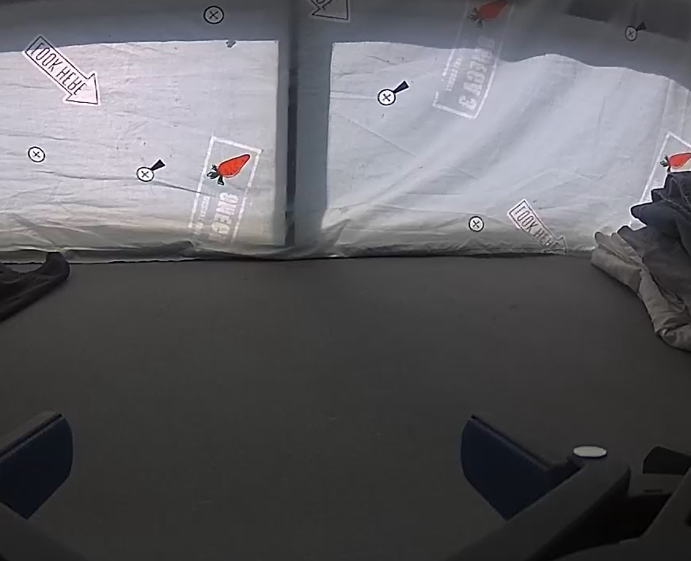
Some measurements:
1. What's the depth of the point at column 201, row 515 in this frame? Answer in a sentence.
The point at column 201, row 515 sits 48.1 centimetres from the camera.
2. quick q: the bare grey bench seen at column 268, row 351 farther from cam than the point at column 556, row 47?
no
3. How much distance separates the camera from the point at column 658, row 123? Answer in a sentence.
The depth at the point at column 658, row 123 is 100.5 centimetres.
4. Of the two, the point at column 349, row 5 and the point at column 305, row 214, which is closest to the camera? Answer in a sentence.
Of the point at column 305, row 214 and the point at column 349, row 5, the one nearer the lens is the point at column 349, row 5.
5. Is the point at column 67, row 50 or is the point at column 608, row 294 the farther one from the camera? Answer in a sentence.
From the camera's viewpoint, the farther of the point at column 67, row 50 and the point at column 608, row 294 is the point at column 608, row 294.
